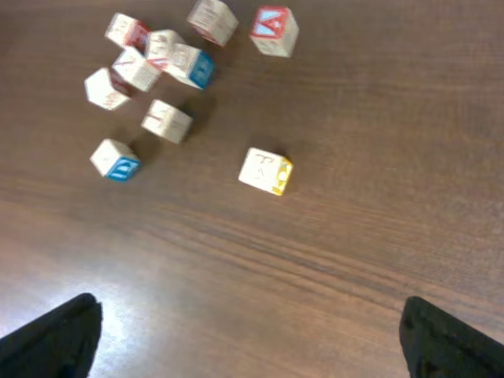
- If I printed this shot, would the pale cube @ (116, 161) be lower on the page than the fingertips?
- No.
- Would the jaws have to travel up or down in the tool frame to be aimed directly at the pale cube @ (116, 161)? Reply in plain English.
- Move down.
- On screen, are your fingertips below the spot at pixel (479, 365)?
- No.
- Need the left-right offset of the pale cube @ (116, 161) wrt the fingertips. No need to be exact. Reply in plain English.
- Around 138 mm to the left.
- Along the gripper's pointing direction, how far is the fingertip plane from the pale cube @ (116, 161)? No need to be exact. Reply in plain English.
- About 255 mm, forward only.
